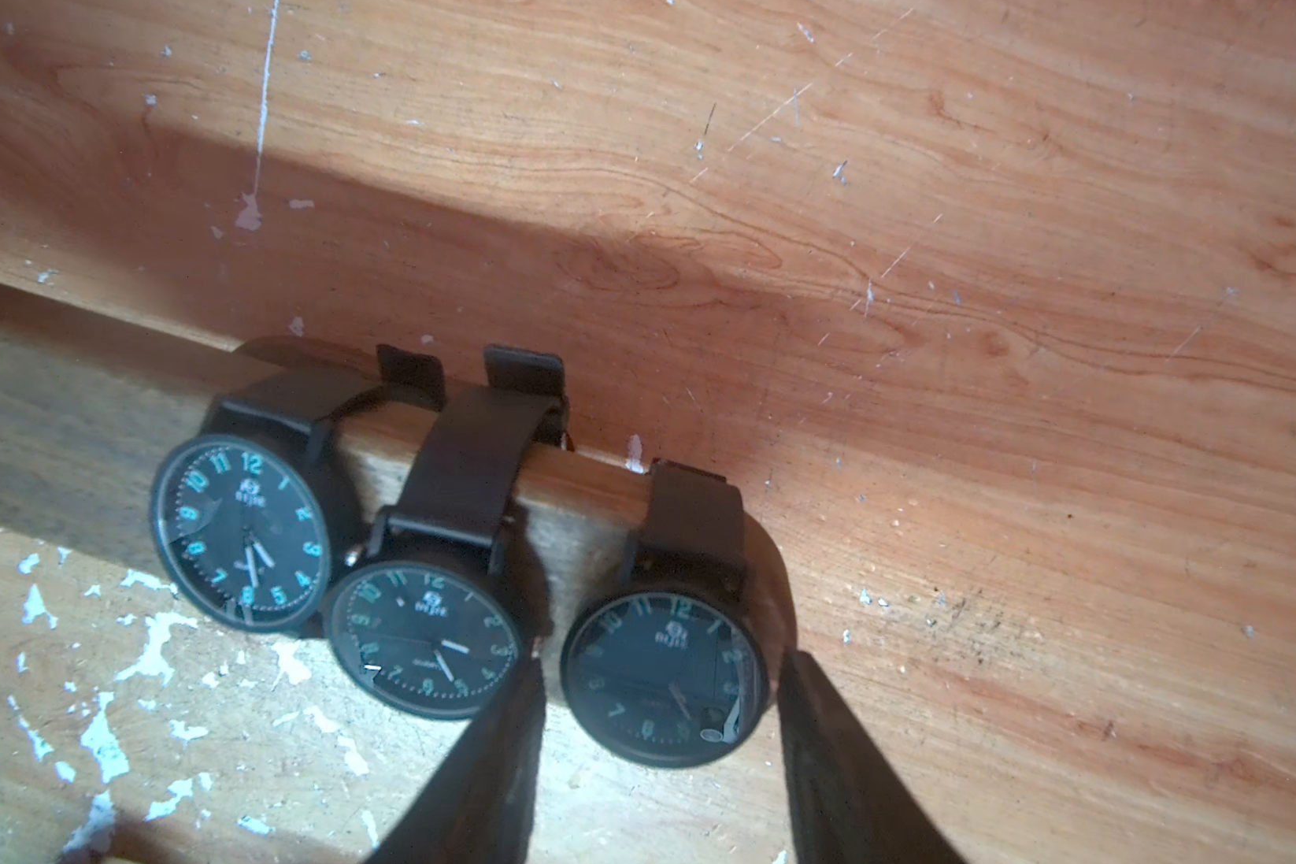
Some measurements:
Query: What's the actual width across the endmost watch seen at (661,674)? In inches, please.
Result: 1.2
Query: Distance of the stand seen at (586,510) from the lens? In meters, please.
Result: 0.106
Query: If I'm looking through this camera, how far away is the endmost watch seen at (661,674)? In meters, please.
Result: 0.100
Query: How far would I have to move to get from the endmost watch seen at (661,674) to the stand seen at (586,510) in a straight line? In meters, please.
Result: 0.032
